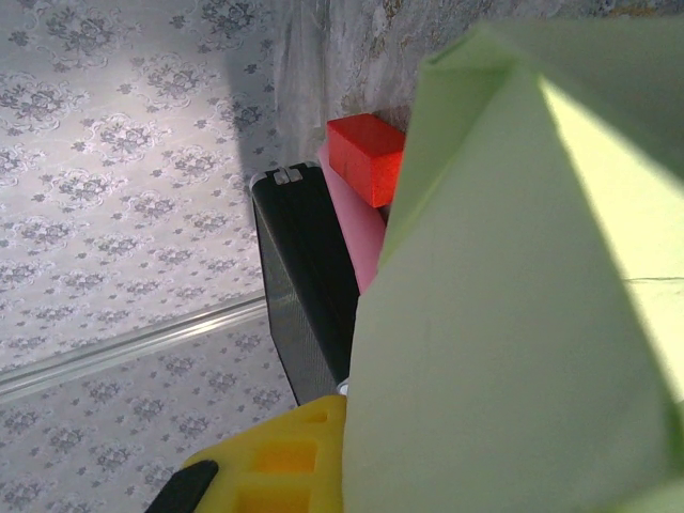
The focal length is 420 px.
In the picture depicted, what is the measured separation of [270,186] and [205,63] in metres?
0.19

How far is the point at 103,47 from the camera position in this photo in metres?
0.38

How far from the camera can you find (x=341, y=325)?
26.8cm

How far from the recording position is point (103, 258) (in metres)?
0.59

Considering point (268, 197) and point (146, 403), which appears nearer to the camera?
point (268, 197)

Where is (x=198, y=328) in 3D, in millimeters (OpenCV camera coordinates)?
(-280, 138, 803)

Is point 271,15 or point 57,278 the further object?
point 57,278

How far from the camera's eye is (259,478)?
61mm

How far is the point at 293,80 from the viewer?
37.6 centimetres

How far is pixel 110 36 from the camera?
0.38 m

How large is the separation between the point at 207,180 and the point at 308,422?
20.68 inches

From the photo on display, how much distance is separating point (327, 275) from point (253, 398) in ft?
1.77

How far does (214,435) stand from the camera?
709mm

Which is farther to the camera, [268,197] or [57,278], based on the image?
[57,278]

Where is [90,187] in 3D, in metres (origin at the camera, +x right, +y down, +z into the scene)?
(-0.301, -0.083, 0.491)

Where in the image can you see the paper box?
(502,321)

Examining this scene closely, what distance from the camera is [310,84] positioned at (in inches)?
13.33

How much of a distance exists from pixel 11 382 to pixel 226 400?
36.2 cm
